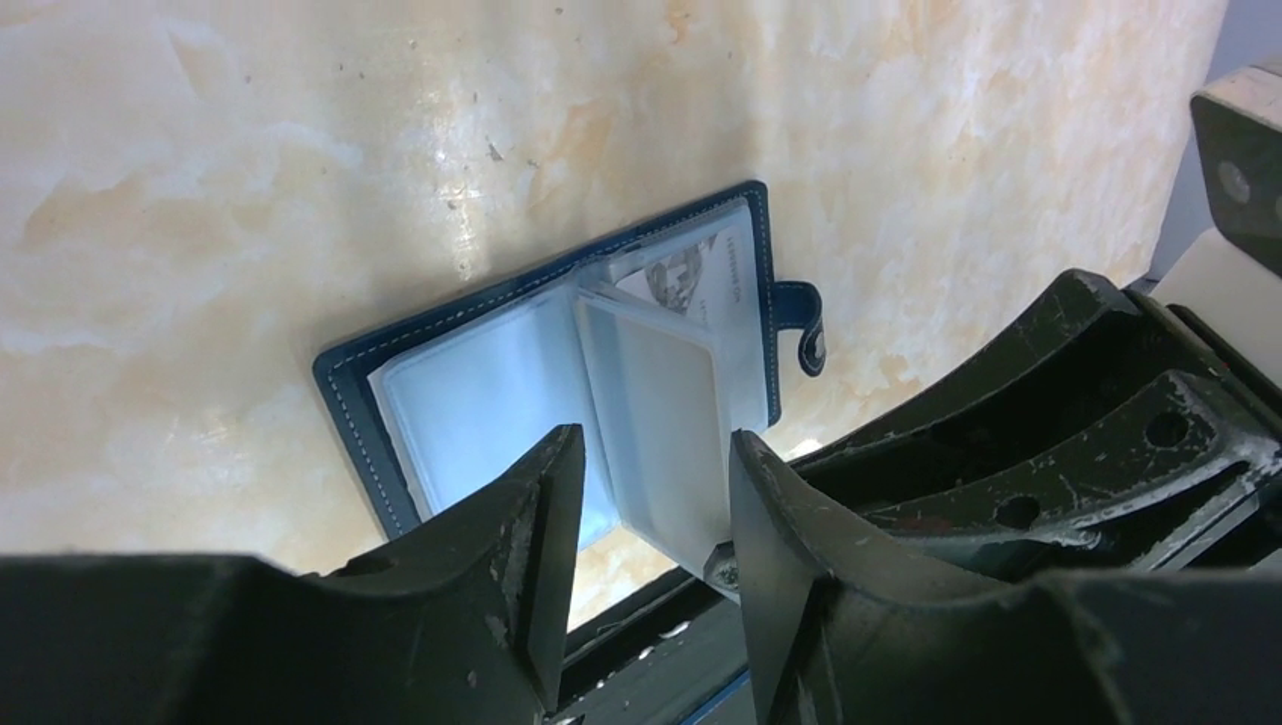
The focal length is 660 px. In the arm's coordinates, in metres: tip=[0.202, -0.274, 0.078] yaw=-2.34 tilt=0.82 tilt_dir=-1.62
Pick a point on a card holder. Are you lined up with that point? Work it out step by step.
Card holder: at (620, 340)
Where the gripper would land if lowered straight down: (531, 375)
Offset right in the image ~ 0.018 m
Offset up in the image ~ 0.013 m
Image right, in the arm's axes = (cos(yaw), sin(yaw)) = (cos(-2.34), sin(-2.34)) = (-0.696, -0.718)
Image up, in the arm's axes = (-sin(yaw), cos(yaw)) = (0.718, -0.696)
Move = offset right * image right + offset up * image up = 0.018 * (-0.696, -0.718) + 0.013 * (0.718, -0.696) = (-0.003, -0.022) m
Goal = tip + move = (0.202, -0.274) + (-0.003, -0.022) = (0.199, -0.296) m
Distance to move = sqrt((-0.003)**2 + (-0.022)**2) = 0.022 m
Lined up (within 0.02 m)? 0.022 >= 0.02, so no
